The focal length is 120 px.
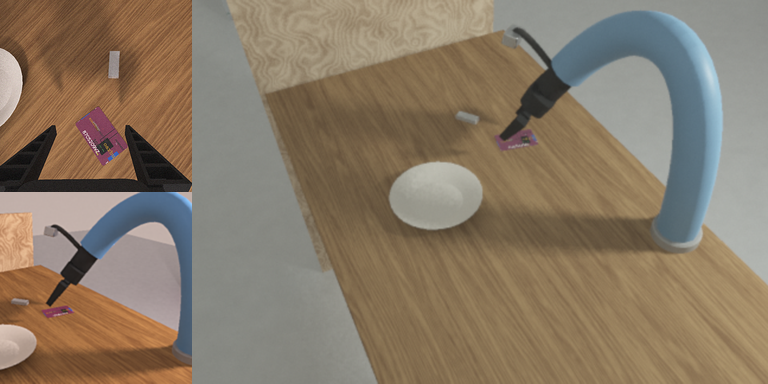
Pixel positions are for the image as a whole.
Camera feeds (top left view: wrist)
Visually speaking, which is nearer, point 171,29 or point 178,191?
point 178,191

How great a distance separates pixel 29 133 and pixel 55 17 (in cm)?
25.2

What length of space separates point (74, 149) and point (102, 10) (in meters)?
0.287

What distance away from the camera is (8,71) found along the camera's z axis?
0.851 ft

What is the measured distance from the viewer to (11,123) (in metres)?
0.244

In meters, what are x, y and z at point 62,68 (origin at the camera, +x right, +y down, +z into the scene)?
(-0.068, -0.056, 0.249)

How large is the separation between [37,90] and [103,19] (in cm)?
20.1

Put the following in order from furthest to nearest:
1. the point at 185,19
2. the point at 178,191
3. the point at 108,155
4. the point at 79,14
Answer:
the point at 79,14, the point at 185,19, the point at 108,155, the point at 178,191

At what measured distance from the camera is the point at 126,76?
8.85 inches

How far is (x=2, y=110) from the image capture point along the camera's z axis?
0.245 m

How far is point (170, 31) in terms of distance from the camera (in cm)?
22.8

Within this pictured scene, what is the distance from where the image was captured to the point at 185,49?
0.217 metres

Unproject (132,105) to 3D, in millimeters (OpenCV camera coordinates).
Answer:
(65, 17, 213)

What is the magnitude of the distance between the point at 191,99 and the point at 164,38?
0.124m

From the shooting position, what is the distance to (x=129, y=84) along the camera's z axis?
0.725ft

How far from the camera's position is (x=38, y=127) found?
233 mm

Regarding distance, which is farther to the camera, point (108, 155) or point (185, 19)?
point (185, 19)
